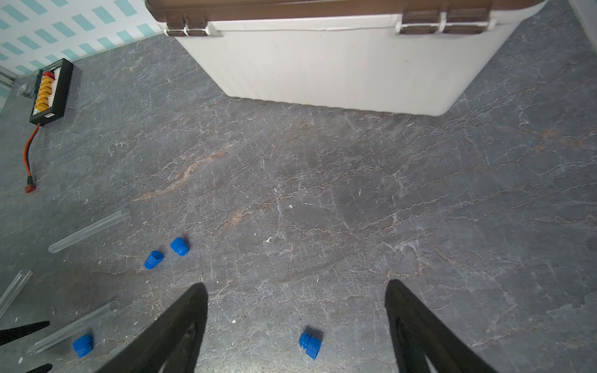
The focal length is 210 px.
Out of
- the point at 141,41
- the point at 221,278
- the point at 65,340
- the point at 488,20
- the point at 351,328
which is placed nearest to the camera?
the point at 488,20

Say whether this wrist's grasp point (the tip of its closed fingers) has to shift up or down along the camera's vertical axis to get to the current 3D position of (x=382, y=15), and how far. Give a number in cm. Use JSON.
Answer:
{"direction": "up", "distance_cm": 16.1}

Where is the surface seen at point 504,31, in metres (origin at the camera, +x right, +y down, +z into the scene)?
(0.143, -0.095, 0.142)

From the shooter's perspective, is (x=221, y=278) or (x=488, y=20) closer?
(x=488, y=20)

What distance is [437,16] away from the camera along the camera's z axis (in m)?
0.136

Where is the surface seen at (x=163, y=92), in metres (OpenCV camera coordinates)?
(-0.245, -0.155, 0.393)

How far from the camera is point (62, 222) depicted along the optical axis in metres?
0.366

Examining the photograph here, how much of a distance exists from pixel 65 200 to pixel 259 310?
0.413 metres

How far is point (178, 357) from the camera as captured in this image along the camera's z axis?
72 millimetres

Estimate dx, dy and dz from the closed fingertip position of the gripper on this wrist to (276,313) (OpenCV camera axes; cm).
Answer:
(-2.0, 9.0, 14.2)

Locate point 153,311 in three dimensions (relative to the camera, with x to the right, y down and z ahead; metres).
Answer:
(-0.186, 0.161, 0.276)

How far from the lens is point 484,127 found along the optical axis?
0.777ft

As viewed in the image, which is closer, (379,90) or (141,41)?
(379,90)

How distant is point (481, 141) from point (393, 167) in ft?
0.314

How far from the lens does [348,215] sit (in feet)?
0.813

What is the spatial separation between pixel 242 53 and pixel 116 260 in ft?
1.087

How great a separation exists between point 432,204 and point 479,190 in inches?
1.88

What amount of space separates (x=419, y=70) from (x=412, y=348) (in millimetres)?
203

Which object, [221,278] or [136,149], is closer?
[221,278]

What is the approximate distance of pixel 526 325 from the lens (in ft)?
0.606

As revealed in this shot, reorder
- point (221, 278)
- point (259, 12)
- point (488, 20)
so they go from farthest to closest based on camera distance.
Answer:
point (221, 278) → point (259, 12) → point (488, 20)

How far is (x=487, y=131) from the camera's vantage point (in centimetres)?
23.5

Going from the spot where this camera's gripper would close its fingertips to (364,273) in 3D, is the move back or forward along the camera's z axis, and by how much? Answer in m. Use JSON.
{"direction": "forward", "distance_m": 0.132}

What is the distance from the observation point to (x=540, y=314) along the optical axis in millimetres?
184

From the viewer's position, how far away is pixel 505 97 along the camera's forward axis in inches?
9.42

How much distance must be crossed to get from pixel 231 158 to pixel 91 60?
481mm

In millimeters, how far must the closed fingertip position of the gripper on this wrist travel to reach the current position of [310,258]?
155
